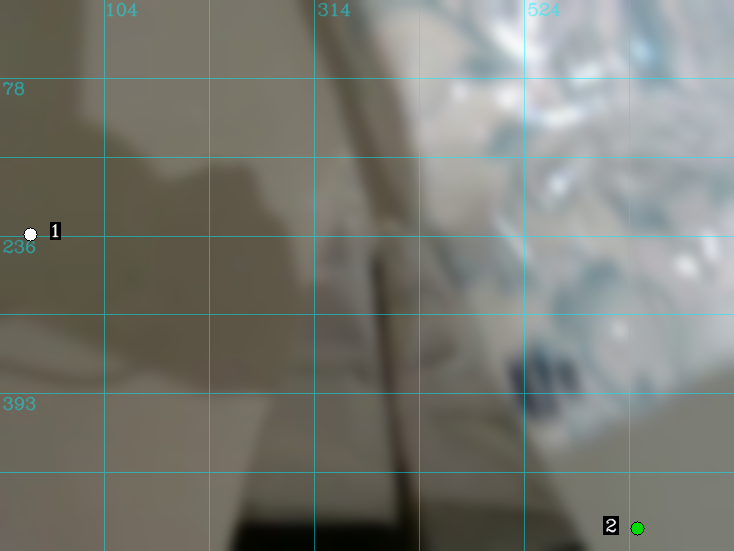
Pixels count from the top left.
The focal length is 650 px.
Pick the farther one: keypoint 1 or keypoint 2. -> Keypoint 2
